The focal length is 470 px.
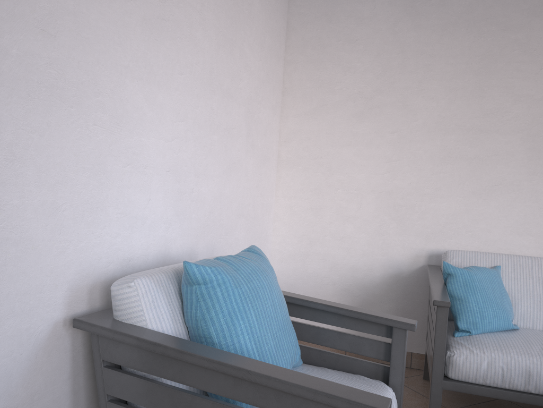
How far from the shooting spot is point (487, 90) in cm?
276

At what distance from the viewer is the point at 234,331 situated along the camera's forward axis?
129cm

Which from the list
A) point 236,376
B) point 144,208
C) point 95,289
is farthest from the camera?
point 144,208

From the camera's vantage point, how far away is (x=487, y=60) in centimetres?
276

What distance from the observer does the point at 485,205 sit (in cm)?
276

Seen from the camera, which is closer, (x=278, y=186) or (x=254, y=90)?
(x=254, y=90)

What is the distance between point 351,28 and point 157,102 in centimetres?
179

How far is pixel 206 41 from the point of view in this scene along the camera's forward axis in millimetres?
1960

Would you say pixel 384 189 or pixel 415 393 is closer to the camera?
pixel 415 393

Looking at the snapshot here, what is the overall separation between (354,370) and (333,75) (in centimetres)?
192

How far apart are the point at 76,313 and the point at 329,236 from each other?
1949mm

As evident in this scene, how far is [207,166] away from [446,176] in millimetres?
1535

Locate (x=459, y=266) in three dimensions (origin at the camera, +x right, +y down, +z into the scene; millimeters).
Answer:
(1036, 346, 2591)

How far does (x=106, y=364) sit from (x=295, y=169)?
2055mm

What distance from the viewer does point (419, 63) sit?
2.86 metres

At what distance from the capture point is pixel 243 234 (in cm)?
257

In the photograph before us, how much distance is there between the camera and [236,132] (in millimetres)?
2371

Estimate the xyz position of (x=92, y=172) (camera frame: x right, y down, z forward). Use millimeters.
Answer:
(-505, -89, 1322)

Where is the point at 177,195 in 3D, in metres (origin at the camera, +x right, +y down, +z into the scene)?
(-0.36, -0.03, 1.82)

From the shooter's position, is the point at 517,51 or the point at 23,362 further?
the point at 517,51

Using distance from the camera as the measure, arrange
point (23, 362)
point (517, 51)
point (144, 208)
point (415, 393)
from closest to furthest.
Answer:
point (23, 362), point (144, 208), point (415, 393), point (517, 51)

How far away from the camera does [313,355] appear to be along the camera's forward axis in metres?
1.79

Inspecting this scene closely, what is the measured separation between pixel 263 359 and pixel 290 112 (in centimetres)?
205
